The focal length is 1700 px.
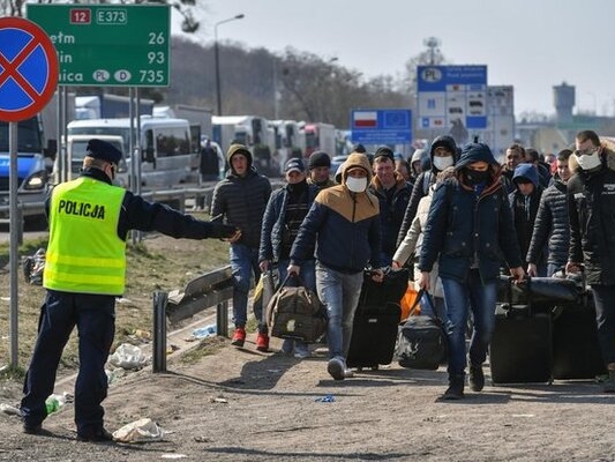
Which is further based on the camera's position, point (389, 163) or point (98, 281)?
point (389, 163)

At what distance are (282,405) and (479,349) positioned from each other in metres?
1.45

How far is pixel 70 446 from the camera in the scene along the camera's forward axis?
9751 millimetres

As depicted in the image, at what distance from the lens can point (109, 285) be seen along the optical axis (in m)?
10.1

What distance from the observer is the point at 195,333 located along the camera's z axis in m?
17.1

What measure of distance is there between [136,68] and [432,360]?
13.9 metres

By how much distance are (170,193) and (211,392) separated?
870 inches

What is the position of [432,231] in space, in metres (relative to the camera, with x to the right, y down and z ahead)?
(0.86, 0.00, 11.69)

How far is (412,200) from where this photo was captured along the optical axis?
14.0 metres

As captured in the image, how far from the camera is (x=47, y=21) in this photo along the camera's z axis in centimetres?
2449

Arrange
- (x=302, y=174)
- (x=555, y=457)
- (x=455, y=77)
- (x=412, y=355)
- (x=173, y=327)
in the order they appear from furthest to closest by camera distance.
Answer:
(x=455, y=77) > (x=173, y=327) > (x=302, y=174) > (x=412, y=355) > (x=555, y=457)

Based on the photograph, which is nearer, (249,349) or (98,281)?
(98,281)

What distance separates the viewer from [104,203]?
33.3 feet

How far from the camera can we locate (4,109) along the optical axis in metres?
12.5

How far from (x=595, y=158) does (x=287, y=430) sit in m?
3.06

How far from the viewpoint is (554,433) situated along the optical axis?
976cm

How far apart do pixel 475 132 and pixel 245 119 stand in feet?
62.5

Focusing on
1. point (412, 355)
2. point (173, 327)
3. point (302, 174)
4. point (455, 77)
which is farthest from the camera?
point (455, 77)

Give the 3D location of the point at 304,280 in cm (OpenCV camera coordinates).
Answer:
(-3, 40, 1393)

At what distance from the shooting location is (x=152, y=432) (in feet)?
33.0

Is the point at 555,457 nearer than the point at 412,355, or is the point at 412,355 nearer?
the point at 555,457

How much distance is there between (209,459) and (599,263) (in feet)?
12.5

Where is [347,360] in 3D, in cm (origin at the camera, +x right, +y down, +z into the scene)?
(32, 104, 1363)
